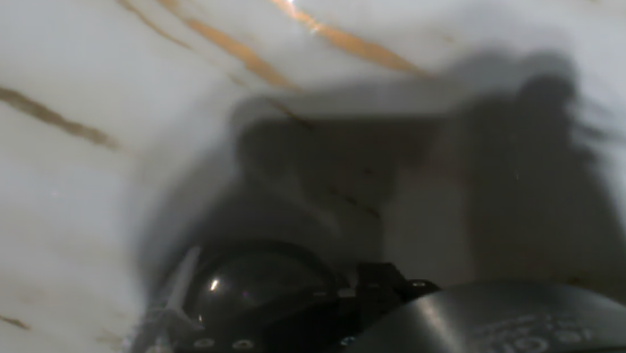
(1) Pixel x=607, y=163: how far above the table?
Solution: 0.0 cm
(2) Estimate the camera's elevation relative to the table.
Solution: 20.4 cm
